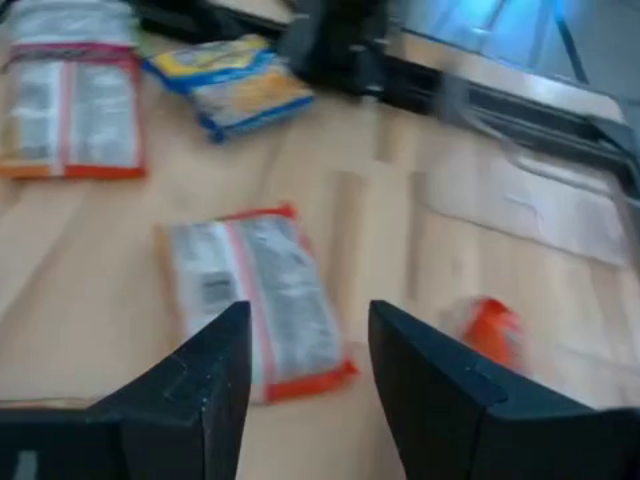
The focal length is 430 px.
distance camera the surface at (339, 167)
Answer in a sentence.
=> The distance between the lens and the surface at (339, 167) is 43.1 cm.
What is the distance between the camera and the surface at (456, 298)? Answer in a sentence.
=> The camera is separated from the surface at (456, 298) by 37.6 cm.
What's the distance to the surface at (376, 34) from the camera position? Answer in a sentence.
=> The surface at (376, 34) sits 47.7 cm from the camera.
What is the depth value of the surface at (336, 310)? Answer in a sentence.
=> From the viewpoint of this photo, the surface at (336, 310) is 33.8 cm away.
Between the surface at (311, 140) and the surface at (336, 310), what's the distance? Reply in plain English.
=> Straight-line distance, the surface at (311, 140) to the surface at (336, 310): 18.9 cm.
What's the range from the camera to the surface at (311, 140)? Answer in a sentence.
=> The camera is separated from the surface at (311, 140) by 44.2 cm.
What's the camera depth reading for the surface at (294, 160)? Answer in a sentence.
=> The surface at (294, 160) is at a depth of 41.9 cm.
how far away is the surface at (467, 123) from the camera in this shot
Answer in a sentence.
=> The image puts the surface at (467, 123) at a depth of 51.9 cm.
